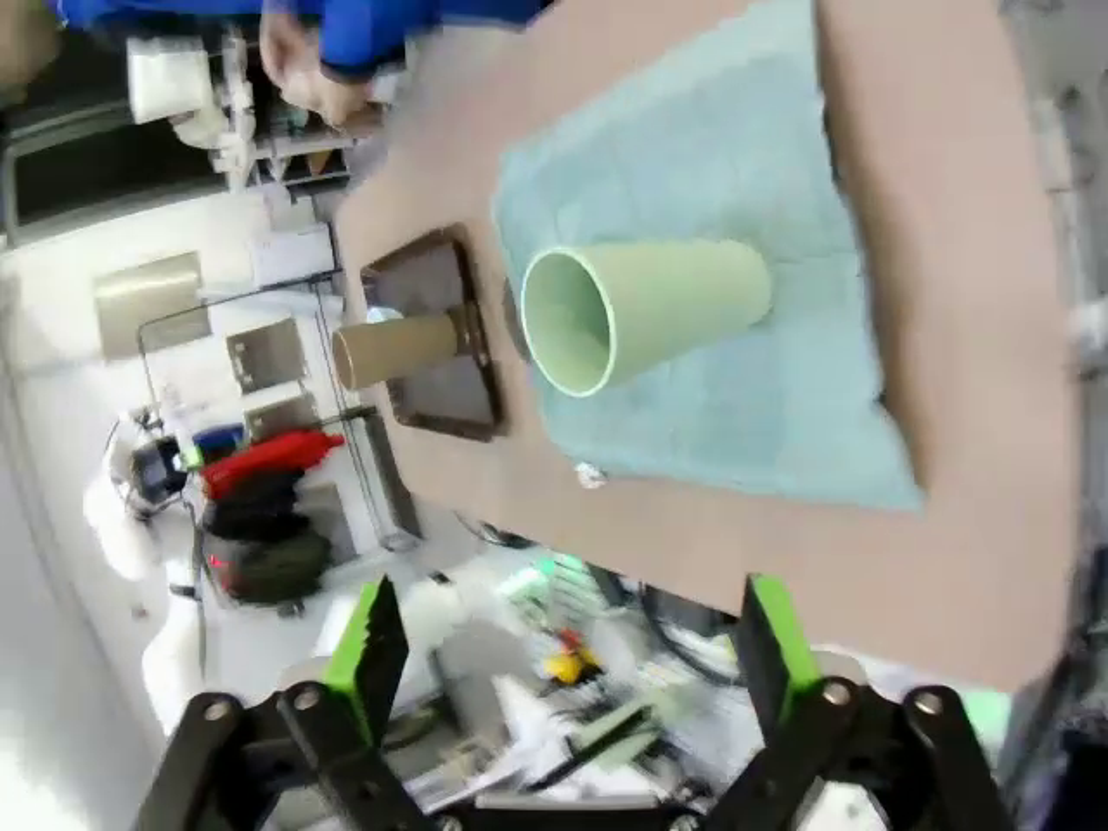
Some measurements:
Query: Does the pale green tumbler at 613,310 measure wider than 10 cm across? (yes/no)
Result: No.
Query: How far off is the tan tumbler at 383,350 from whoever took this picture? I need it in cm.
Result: Roughly 77.5 cm.
